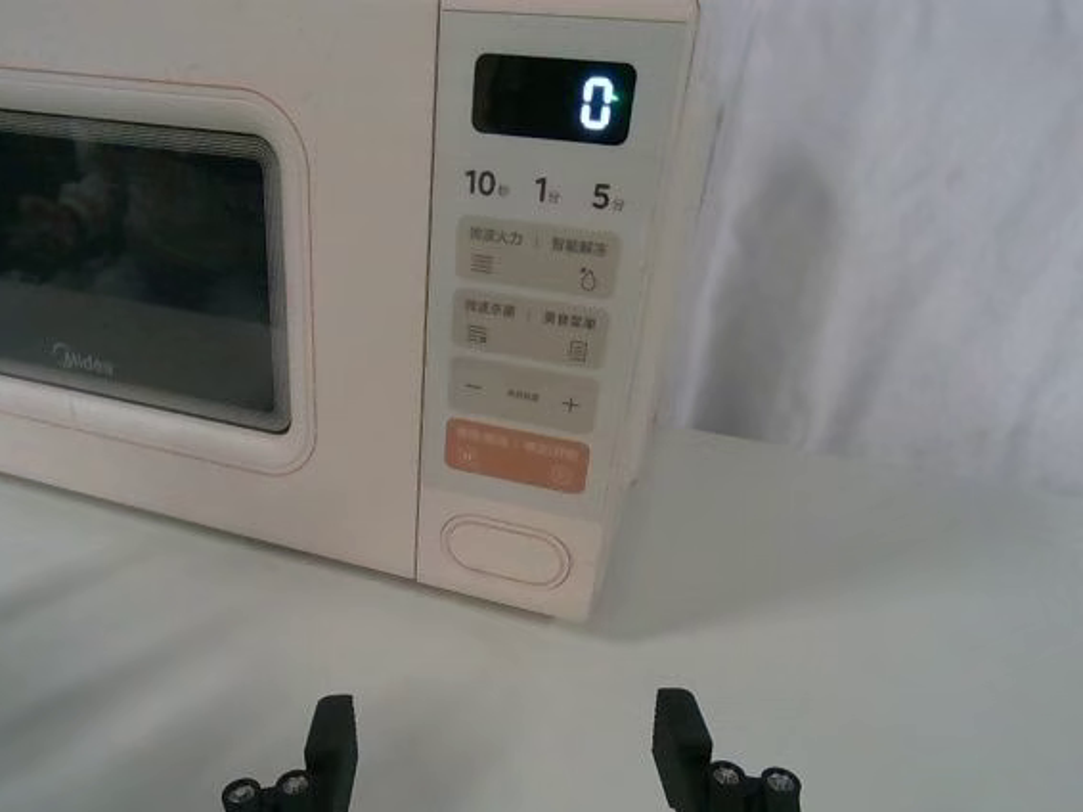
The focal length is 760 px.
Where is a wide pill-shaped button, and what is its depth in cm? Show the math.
Pixel: (509, 552)
Endpoints: (442, 535), (570, 567)
Apparent span = √((570 - 442)² + (567 - 535)²) = 132 px
True span ≈ 5.7 cm
Depth = focal length · true span / apparent span = 760 · 5.7 / 132 = 32.8 cm
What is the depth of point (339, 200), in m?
0.28
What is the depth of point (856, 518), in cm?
45.2
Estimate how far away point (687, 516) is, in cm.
44.0
